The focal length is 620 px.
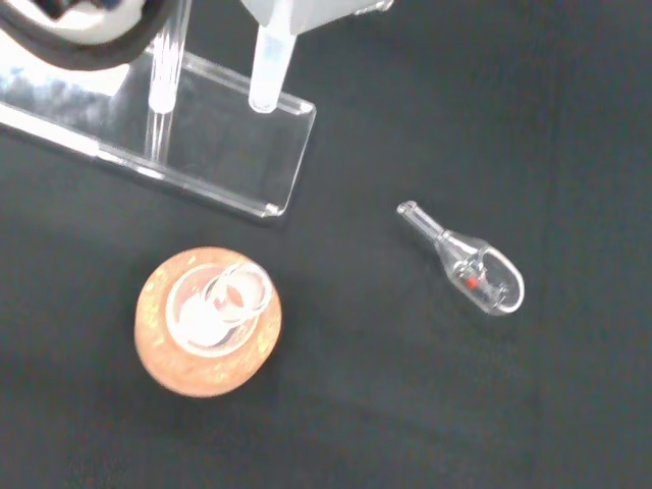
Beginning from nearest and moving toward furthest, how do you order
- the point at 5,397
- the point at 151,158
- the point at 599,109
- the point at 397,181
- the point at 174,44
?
1. the point at 5,397
2. the point at 174,44
3. the point at 151,158
4. the point at 397,181
5. the point at 599,109

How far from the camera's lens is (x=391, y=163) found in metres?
0.463

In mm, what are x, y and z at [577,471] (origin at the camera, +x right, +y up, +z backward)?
(161, -147, -408)

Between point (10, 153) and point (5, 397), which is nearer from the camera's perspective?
point (5, 397)

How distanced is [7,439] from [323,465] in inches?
6.56

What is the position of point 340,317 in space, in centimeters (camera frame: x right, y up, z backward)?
(0.8, -4.6, -39.9)

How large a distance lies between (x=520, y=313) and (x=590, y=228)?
110 mm

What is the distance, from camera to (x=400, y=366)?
398 millimetres

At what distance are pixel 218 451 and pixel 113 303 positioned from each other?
10.3cm

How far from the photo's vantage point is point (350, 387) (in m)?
0.382

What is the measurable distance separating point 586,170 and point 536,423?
226 millimetres

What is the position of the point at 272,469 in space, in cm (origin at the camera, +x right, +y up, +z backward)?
(-3.1, -12.5, -34.9)

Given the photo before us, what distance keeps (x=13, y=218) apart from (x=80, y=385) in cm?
10.6

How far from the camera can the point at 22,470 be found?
1.024 ft

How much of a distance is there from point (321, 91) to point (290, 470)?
27.1 cm

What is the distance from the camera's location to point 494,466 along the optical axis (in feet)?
1.285

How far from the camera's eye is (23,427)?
0.320 meters

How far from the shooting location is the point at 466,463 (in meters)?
0.386

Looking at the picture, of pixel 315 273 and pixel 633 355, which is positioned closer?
pixel 315 273

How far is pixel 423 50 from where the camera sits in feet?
1.713

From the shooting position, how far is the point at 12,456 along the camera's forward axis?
313 millimetres

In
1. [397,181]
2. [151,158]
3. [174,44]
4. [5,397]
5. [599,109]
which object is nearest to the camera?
[5,397]

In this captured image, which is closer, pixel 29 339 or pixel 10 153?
pixel 29 339
